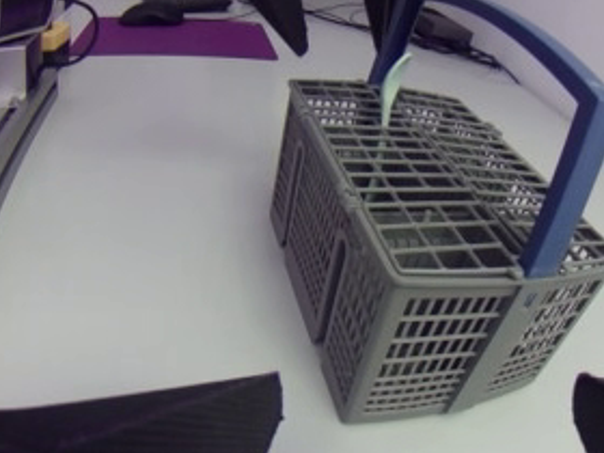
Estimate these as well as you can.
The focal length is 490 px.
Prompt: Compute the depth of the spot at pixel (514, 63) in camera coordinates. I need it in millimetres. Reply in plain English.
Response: Along the camera's viewing axis, the spot at pixel (514, 63) is 1016 millimetres out.

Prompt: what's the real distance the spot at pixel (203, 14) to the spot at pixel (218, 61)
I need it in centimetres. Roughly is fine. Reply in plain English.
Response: The distance from the spot at pixel (203, 14) to the spot at pixel (218, 61) is 33 centimetres.

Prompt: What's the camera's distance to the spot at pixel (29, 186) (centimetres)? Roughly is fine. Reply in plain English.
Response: Looking through the camera, the spot at pixel (29, 186) is about 40 centimetres away.

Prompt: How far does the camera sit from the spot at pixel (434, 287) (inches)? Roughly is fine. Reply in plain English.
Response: The distance from the camera to the spot at pixel (434, 287) is 8 inches.

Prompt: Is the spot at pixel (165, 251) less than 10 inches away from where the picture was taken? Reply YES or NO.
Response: NO.

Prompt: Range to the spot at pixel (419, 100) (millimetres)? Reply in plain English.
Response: The spot at pixel (419, 100) lies at roughly 372 millimetres from the camera.

